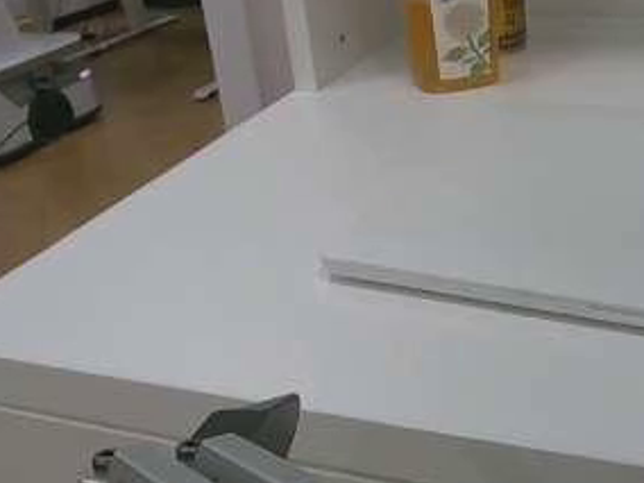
- direct distance the spot at pixel (214,357)–the spot at pixel (452,275) (inches): 3.9
- closest to lens, the spot at pixel (452,275) or the spot at pixel (441,159): spot at pixel (452,275)
- camera-to-spot at pixel (173,96) distance (inches): 133.2
